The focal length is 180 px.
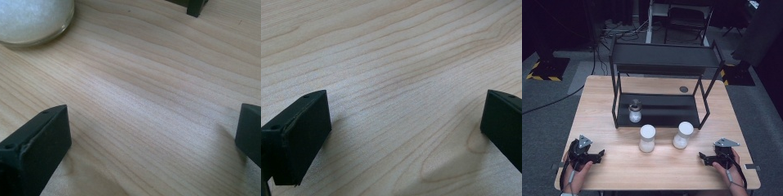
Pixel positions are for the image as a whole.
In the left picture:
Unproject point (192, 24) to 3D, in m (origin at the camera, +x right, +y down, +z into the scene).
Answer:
(0.039, -0.047, 0.112)

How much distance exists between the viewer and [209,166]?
0.073 m

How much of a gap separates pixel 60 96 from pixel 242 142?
0.273 ft

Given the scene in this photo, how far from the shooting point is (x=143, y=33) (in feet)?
0.358

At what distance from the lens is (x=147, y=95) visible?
0.089 meters

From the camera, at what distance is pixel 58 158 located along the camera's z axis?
0.196 ft

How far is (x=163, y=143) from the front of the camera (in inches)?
3.07

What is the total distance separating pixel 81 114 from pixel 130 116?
2.3 centimetres

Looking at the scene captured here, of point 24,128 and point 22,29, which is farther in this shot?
point 22,29

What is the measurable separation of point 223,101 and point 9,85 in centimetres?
11.0

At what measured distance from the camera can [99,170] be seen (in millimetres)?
74

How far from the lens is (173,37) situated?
0.352ft

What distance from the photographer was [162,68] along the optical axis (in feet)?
0.316

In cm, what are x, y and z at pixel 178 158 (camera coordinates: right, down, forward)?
(2.0, 2.6, 7.5)

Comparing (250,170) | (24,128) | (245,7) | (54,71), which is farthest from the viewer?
(245,7)

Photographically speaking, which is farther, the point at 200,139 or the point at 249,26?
the point at 249,26

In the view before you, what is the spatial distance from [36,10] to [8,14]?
0.041 feet

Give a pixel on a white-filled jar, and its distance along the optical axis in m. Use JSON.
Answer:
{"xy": [20, 20], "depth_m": 0.088}
